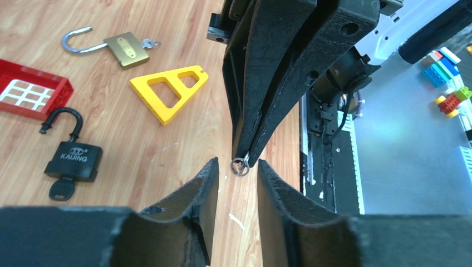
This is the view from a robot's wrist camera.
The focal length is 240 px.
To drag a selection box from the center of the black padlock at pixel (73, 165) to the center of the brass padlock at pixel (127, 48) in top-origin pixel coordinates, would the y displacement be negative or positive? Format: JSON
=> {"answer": "negative"}
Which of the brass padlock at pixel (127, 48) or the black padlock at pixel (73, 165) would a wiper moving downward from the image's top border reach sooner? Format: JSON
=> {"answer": "the brass padlock"}
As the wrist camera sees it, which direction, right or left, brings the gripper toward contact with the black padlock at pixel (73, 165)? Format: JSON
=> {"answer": "left"}
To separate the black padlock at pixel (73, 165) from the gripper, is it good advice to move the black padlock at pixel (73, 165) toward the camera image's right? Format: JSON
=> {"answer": "no"}
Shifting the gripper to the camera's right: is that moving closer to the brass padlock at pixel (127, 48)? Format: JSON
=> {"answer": "no"}
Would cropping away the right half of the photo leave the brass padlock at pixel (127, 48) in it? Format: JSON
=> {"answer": "yes"}
